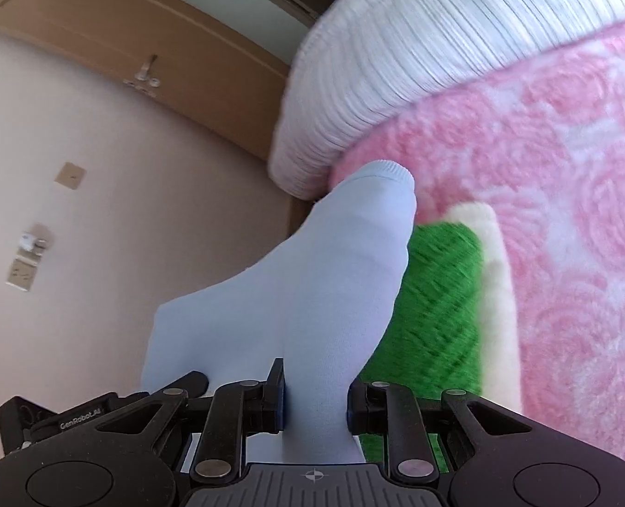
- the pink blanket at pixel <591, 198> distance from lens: 22 cm
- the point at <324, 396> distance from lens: 10 cm
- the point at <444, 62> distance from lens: 35 cm
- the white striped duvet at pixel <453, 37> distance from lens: 32 cm
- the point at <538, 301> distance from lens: 23 cm
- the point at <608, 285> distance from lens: 19 cm
